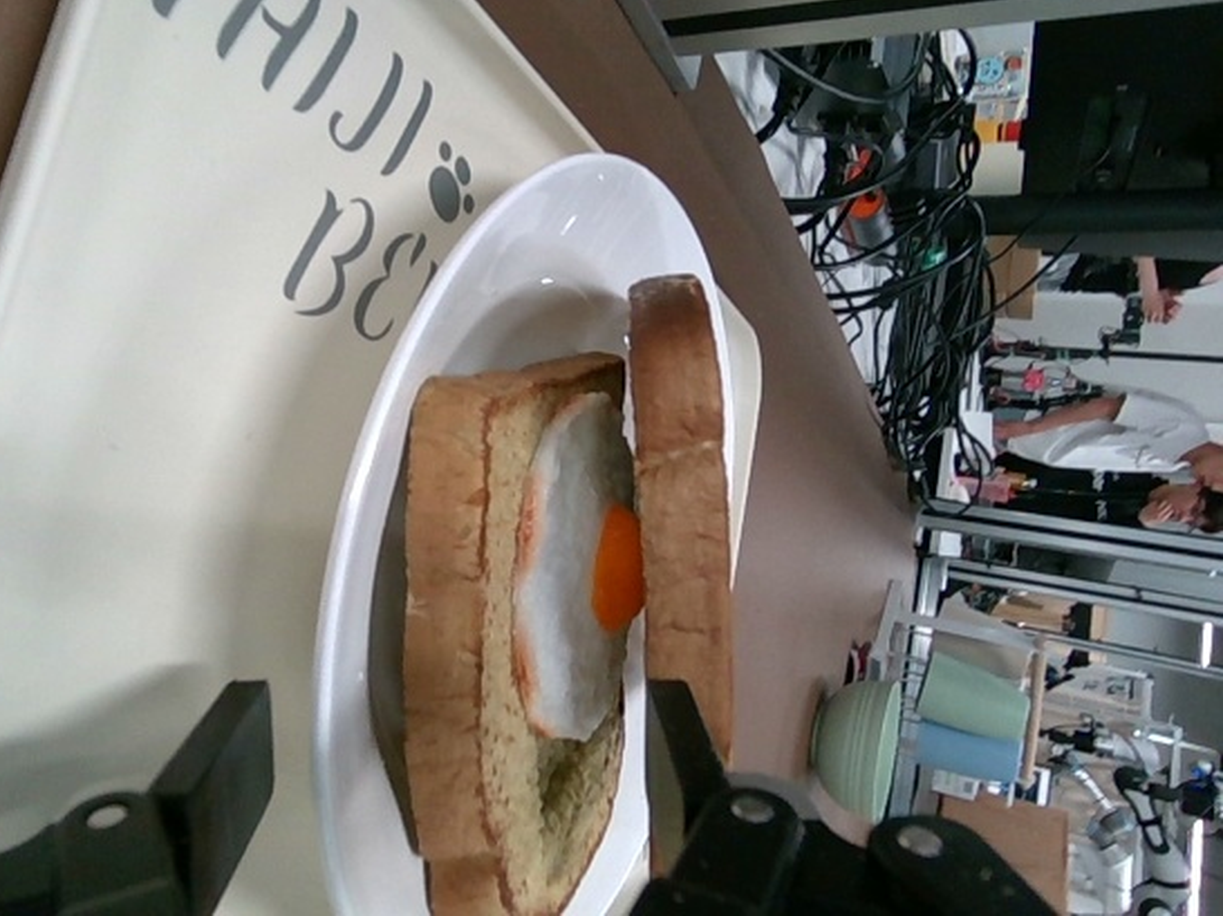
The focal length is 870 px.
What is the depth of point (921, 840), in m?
0.100
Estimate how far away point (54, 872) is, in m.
0.102
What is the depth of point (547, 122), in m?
0.244
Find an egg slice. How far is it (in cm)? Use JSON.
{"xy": [579, 563], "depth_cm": 20.4}
